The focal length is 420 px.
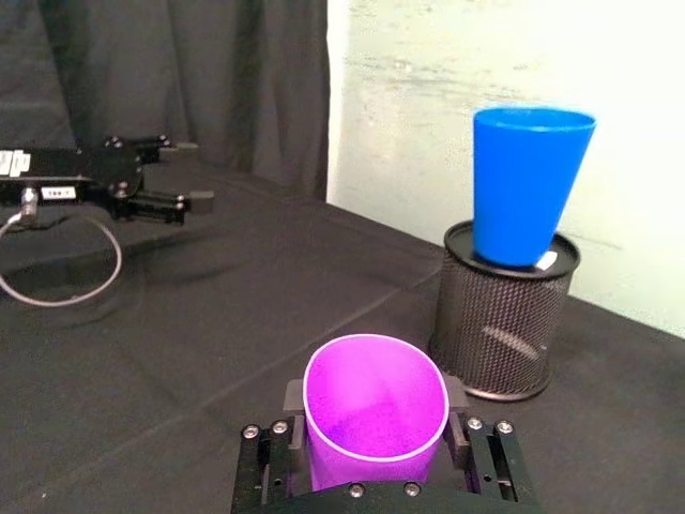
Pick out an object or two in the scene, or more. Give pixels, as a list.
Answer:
- white label [12,162]

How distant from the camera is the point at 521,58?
0.656 meters

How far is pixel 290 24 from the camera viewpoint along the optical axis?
834 mm

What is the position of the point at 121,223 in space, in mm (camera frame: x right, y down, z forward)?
(-284, -44, 540)

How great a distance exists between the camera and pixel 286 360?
0.314 metres

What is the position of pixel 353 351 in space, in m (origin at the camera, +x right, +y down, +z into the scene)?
(0.005, 0.037, 0.165)

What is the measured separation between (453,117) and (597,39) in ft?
0.809

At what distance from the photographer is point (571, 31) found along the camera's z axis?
0.599 m

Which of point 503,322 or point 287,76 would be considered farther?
point 287,76

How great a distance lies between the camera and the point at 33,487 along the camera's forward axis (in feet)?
0.709

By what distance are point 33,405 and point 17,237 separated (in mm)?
307

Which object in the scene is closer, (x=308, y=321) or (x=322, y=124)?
(x=308, y=321)

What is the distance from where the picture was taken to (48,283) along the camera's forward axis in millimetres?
396

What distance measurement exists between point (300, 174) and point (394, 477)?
2.893 feet

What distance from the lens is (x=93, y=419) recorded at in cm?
25.6

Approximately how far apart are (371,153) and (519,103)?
33.9cm

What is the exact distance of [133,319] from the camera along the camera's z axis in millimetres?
351

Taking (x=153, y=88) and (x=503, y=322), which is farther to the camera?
(x=153, y=88)
